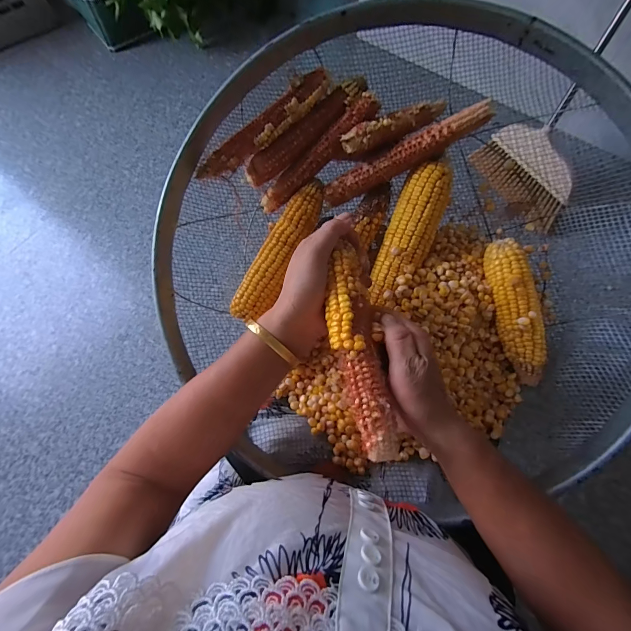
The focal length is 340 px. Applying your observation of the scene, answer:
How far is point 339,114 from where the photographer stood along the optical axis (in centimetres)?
37.7

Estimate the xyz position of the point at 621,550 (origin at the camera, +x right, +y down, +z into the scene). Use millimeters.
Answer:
(597, 460, 659)

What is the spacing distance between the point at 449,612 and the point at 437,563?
0.091 feet

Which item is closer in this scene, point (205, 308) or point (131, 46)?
point (205, 308)

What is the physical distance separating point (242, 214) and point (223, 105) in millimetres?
119

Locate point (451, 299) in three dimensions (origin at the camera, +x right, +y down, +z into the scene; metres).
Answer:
(0.152, -0.018, 0.375)

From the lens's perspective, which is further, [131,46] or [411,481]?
[131,46]

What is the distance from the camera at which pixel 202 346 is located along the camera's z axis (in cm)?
39.4

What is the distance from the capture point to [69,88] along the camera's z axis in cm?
112.9

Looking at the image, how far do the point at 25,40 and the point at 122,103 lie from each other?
520 mm

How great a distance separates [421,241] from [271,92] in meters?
0.239

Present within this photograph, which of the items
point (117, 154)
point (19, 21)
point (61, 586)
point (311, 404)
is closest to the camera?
point (61, 586)

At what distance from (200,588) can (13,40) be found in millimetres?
1835

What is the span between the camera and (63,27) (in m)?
1.251

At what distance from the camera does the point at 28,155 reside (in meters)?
1.033

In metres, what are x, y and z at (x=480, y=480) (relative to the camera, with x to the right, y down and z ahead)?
(0.129, 0.128, 0.263)

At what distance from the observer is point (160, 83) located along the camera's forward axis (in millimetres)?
1123

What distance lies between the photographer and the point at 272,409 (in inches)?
16.34

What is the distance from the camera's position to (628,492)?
673mm

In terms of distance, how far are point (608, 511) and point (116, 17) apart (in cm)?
182.3

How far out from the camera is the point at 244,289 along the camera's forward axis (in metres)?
0.397

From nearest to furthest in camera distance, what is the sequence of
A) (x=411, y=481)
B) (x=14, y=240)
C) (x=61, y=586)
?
1. (x=61, y=586)
2. (x=411, y=481)
3. (x=14, y=240)

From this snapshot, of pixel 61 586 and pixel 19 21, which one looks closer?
pixel 61 586
